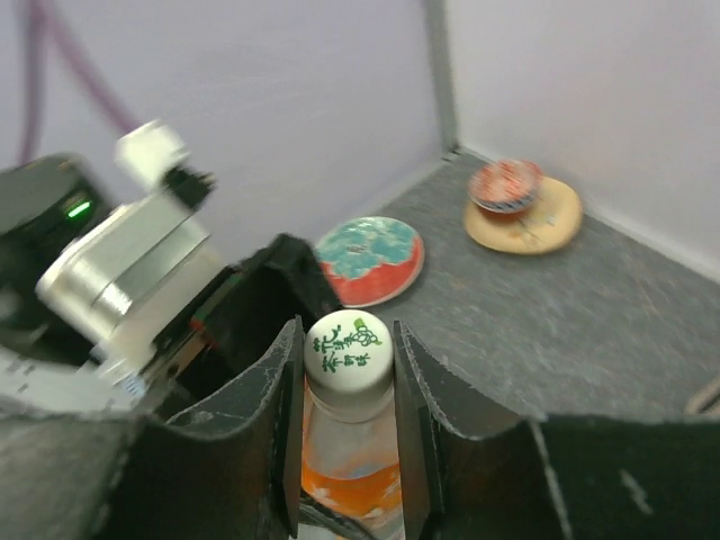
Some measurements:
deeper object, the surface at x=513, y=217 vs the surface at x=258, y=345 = the surface at x=513, y=217
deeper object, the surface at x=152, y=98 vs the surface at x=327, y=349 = the surface at x=152, y=98
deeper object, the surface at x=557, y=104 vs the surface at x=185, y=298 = the surface at x=557, y=104
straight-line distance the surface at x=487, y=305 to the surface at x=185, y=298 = 59.3 cm
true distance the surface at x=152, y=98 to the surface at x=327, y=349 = 65.9 cm
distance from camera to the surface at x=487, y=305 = 71.0 cm
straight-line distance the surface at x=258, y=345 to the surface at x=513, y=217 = 65.9 cm
